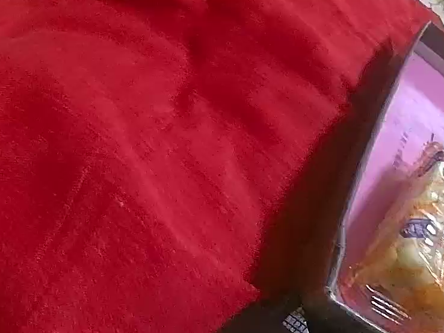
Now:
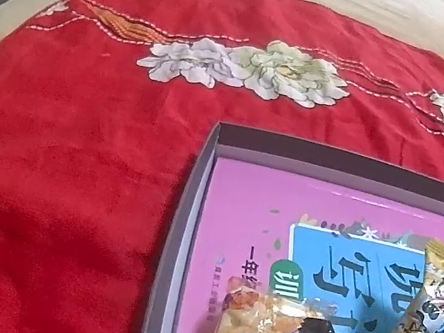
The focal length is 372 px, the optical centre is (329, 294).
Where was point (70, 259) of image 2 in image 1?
[276, 54]
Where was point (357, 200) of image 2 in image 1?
out of view
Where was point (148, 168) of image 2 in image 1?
[357, 25]
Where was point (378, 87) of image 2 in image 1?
out of view
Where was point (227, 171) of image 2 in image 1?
[418, 64]
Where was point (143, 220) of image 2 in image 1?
[351, 61]
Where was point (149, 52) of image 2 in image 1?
out of view
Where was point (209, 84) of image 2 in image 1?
out of view
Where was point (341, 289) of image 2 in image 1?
out of view
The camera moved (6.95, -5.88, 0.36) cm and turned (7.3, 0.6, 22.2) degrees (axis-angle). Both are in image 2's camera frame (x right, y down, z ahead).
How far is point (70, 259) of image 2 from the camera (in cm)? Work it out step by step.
In image 1: (276, 54)
Lens distortion: too large to triangulate
Depth ≈ 15.7 cm
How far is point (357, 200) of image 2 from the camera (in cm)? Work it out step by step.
In image 1: out of view, so can't triangulate
Depth ≈ 26.6 cm
